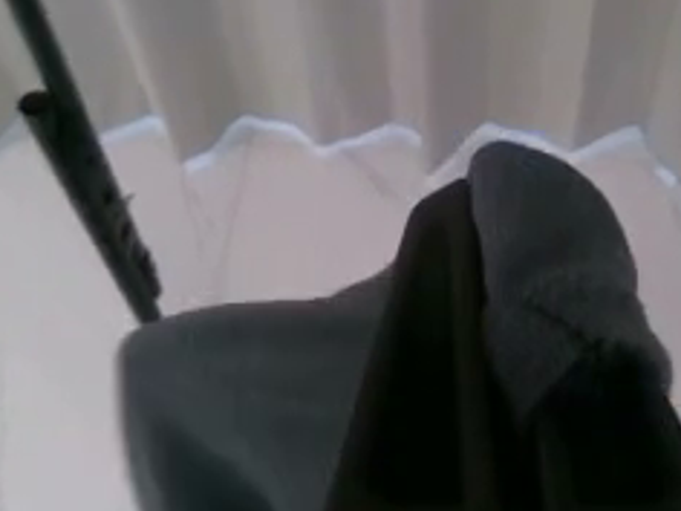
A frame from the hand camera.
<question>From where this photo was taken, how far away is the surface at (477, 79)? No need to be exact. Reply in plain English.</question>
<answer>From the lens, the surface at (477, 79) is about 1.4 m away.</answer>
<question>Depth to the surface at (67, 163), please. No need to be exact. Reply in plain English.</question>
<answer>The camera sees the surface at (67, 163) at a depth of 0.7 m.</answer>
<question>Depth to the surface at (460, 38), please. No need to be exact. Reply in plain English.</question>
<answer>The surface at (460, 38) sits 1.4 m from the camera.</answer>
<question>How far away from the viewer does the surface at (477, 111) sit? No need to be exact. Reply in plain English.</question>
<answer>In camera coordinates, the surface at (477, 111) has a depth of 1.5 m.</answer>
